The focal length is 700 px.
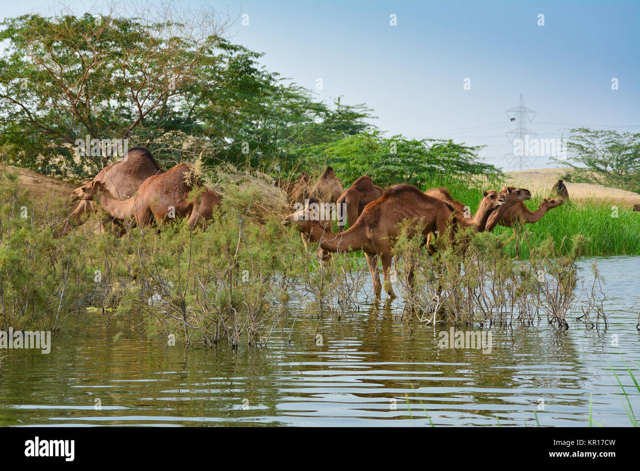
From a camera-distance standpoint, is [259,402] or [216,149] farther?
[216,149]

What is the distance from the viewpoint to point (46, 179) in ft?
84.1

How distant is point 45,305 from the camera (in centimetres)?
826

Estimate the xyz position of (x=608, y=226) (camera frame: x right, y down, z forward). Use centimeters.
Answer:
(956, -30, 2309)

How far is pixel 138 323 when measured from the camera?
9.35 meters

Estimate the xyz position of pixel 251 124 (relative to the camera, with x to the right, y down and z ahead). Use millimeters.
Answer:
(-3263, -5313, 33375)

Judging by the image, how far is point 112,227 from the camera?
522 inches

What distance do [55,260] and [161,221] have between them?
5.43 ft

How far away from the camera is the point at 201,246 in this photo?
898 centimetres

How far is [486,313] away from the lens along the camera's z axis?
9.91 m

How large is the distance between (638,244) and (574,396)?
19663 mm

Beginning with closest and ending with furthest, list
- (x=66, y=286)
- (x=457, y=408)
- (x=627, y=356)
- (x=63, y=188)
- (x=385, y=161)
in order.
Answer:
(x=457, y=408) → (x=627, y=356) → (x=66, y=286) → (x=63, y=188) → (x=385, y=161)

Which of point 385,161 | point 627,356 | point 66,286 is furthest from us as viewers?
point 385,161

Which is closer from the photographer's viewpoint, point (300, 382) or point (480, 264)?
point (300, 382)

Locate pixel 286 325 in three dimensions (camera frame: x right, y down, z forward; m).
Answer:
(-0.45, 1.22, 9.39)

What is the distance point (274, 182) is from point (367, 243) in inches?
396

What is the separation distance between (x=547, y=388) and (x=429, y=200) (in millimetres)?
6185

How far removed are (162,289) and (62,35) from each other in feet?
66.5

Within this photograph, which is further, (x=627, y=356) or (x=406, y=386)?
(x=627, y=356)

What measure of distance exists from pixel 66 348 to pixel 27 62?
893 inches

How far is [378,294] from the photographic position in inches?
462

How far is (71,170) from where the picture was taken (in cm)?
2792

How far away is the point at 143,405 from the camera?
5.12 metres
